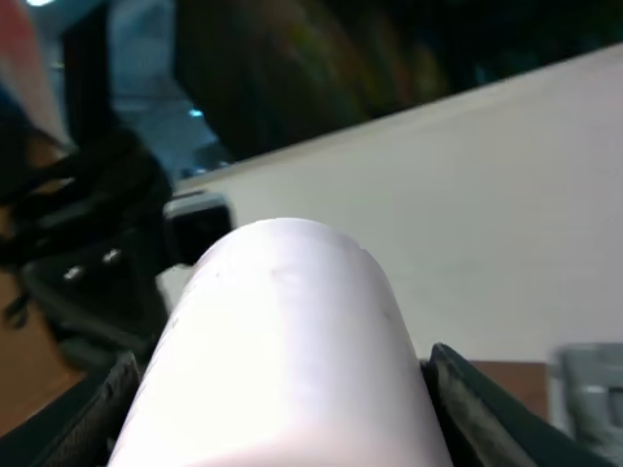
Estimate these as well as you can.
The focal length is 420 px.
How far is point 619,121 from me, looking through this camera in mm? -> 510 mm
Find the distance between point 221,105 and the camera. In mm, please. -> 860 mm
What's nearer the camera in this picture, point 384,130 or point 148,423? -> point 148,423
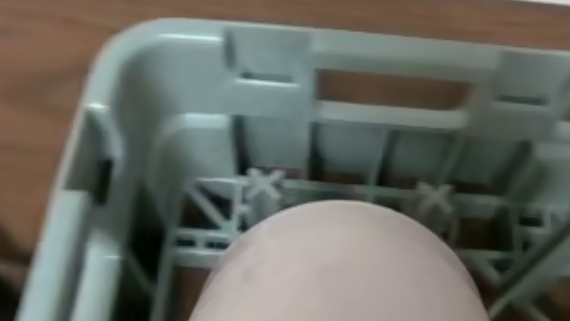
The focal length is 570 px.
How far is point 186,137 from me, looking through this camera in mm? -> 239 mm
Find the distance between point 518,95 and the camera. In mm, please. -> 209 mm
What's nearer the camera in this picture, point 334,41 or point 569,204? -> point 334,41
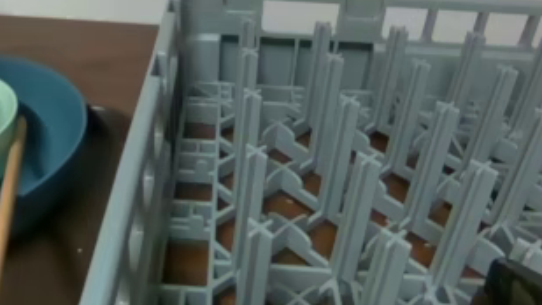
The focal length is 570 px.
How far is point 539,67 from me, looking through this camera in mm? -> 478 mm
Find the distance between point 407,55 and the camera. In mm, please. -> 472 mm
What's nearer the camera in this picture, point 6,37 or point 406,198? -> point 406,198
